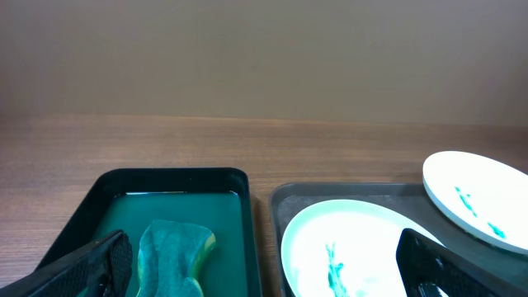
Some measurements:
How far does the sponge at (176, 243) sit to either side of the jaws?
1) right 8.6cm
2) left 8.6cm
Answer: 2) left 8.6cm
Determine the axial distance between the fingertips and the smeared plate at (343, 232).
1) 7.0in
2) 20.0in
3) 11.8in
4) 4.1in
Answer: 1) 7.0in
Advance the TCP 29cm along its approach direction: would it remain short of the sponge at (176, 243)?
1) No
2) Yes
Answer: 1) No
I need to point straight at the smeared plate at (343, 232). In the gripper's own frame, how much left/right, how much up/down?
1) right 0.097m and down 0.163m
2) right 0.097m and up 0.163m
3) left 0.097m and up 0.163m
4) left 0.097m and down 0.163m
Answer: 1) right 0.097m and down 0.163m
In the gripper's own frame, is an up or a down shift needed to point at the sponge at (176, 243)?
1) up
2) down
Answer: 2) down
